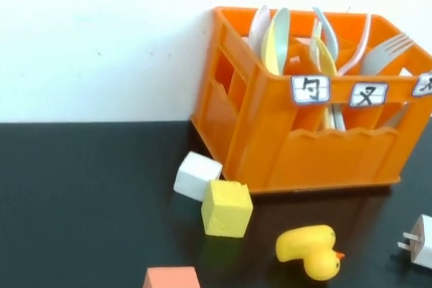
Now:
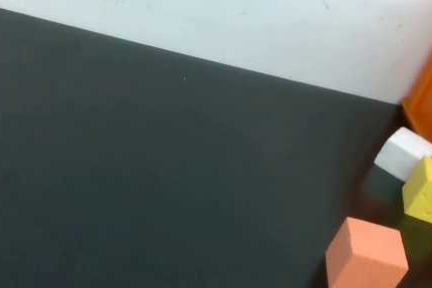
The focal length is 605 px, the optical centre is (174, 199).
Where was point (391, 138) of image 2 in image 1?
[181, 167]
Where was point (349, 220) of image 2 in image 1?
[149, 271]
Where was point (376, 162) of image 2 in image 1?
[175, 188]
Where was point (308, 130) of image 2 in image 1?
[110, 173]
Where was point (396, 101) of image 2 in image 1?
[186, 118]
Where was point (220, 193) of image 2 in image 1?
[33, 269]
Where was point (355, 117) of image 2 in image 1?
[151, 145]
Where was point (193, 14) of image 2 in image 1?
out of view
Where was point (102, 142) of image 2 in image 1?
out of view
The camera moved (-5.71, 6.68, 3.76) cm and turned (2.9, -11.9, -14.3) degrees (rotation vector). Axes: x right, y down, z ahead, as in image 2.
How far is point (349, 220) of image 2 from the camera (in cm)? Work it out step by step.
Same point in image 1: (149, 271)
Lens distortion: small
Without the rotation = (149, 271) rotated by (-2.9, 11.9, 14.3) degrees = (253, 310)
Parallax in x = 253 - 349 = -96 px
Pixels from centre = 253 - 174 = 79 px
Depth = (focal length · move right - pixels from centre · move ahead) / parallax = (605 · (-5.71) - 79 · 3.76) / (-96) = (-3454.55 - 297.04) / (-96) = -3751.59 / (-96) = 39.1 cm
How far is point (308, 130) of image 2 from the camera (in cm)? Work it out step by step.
Same point in image 1: (110, 173)
Lens distortion: small
Without the rotation = (110, 173) rotated by (-2.9, 11.9, 14.3) degrees = (239, 204)
Parallax in y = 204 - 130 = 74 px
Pixels from centre = 204 - 199 = 5 px
Depth = (focal length · move down - pixels from centre · move ahead) / parallax = (605 · 6.68 - 5 · 3.76) / 74 = (4041.4 - 18.8) / 74 = 4022.6 / 74 = 54.4 cm
